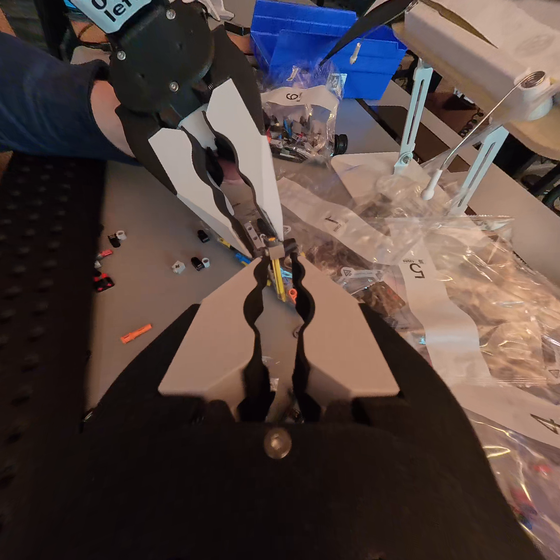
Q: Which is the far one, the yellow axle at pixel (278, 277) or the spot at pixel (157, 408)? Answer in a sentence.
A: The yellow axle at pixel (278, 277) sits farther back.
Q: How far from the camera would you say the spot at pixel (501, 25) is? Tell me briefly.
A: Maybe 0.192 metres.
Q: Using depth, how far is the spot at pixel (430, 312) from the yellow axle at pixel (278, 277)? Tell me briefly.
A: About 0.160 metres apart.
